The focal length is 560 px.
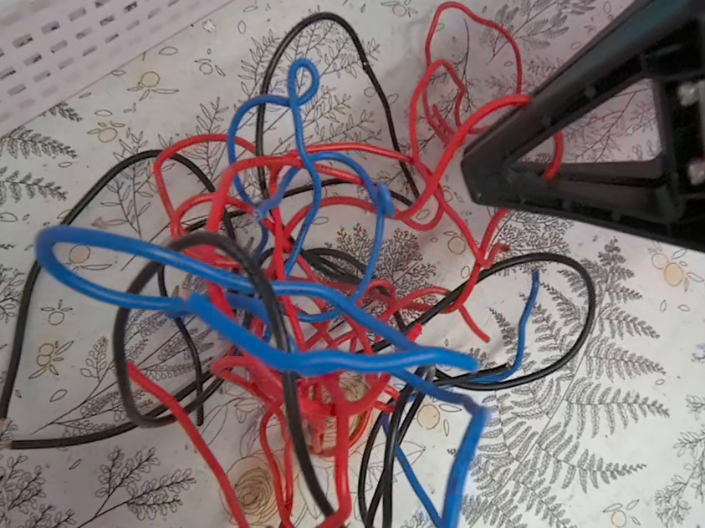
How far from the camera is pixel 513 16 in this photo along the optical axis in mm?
322

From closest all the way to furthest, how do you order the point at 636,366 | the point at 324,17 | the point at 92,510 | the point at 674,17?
the point at 674,17 → the point at 92,510 → the point at 636,366 → the point at 324,17

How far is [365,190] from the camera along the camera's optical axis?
280 mm

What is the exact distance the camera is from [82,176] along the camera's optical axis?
0.901 feet

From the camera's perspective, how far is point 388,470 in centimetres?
23.5

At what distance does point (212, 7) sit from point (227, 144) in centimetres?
6.6

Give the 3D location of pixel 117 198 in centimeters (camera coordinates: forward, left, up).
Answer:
(27.1, 10.1, 2.7)

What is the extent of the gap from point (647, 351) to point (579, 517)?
0.084 m

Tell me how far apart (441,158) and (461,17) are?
8.7cm

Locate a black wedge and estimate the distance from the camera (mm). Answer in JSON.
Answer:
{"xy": [477, 175], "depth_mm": 193}

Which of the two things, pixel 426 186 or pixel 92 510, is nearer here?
pixel 92 510

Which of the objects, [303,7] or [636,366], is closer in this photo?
[636,366]

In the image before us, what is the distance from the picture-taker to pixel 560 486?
24.0 cm

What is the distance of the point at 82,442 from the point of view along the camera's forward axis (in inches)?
9.39

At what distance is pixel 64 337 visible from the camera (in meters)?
0.251

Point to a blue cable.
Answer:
(460, 479)

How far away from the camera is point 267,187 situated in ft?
0.899

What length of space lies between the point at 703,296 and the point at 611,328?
0.194 feet

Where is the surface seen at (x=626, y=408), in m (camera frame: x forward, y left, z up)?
(0.253, -0.133, -0.066)
